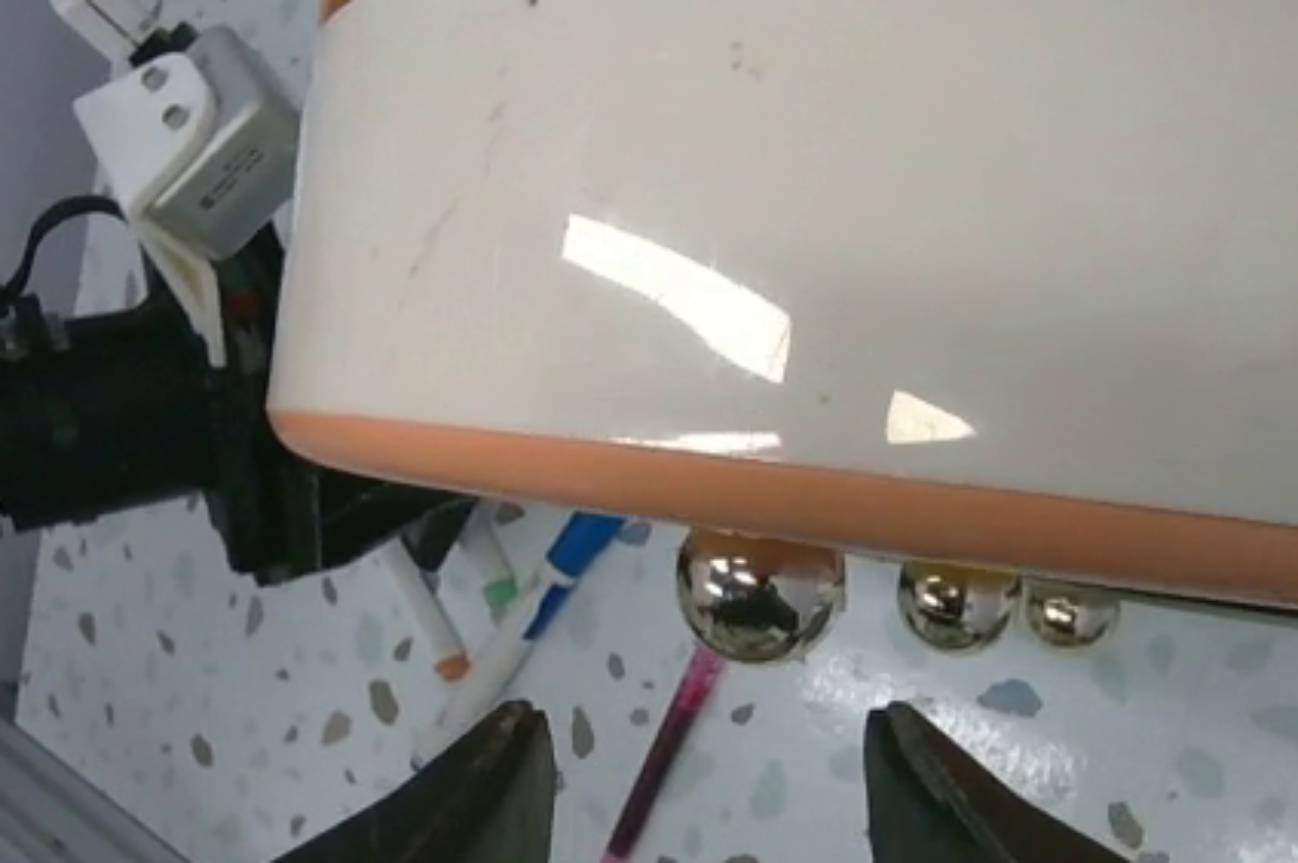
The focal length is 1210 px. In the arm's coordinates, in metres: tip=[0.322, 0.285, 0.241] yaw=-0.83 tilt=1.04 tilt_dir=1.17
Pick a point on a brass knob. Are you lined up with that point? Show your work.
Brass knob: at (757, 595)
Going straight down, the gripper lands at: (1178, 663)
Offset right in the image: about 0.001 m
Offset up in the image: about 0.016 m
Image right, in the arm's axes = (cos(yaw), sin(yaw)) = (cos(-0.83), sin(-0.83)) = (0.675, -0.738)
Image up, in the arm's axes = (-sin(yaw), cos(yaw)) = (0.738, 0.675)
Move = offset right * image right + offset up * image up = 0.001 * (0.675, -0.738) + 0.016 * (0.738, 0.675) = (0.012, 0.010) m
Target = tip + move = (0.322, 0.285) + (0.012, 0.010) = (0.334, 0.295) m
Distance to move = sqrt(0.012^2 + 0.010^2) = 0.016 m
Lined up (within 0.02 m)? 0.016 < 0.02, so yes
